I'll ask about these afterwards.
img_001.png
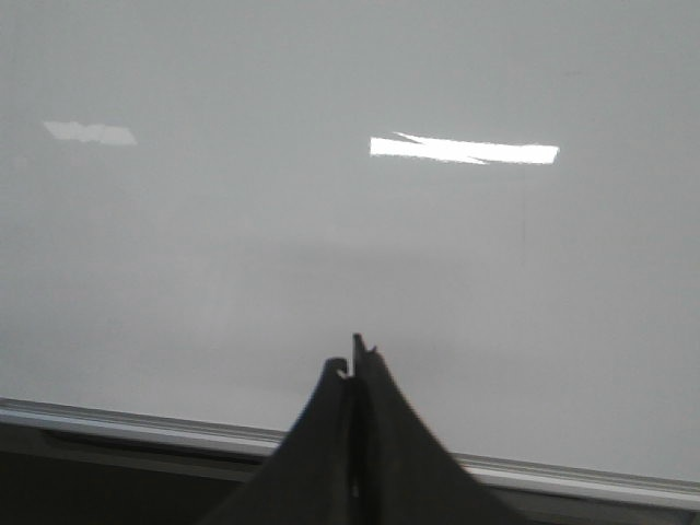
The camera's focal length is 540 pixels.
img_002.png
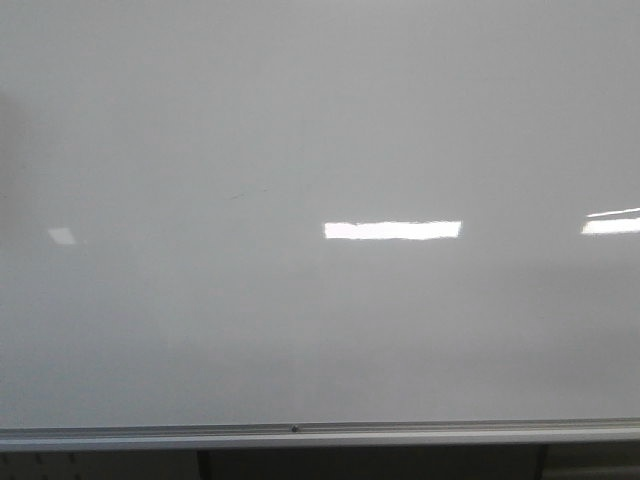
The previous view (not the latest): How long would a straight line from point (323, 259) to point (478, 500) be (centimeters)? approximately 29.1 cm
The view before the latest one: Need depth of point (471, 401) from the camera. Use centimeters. approximately 34.7 cm
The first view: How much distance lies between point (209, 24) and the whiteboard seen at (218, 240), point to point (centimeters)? approximately 13.8 cm
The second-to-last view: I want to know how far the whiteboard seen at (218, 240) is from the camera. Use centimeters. approximately 36.0 cm
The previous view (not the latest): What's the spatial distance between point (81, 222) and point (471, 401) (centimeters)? approximately 28.7 cm
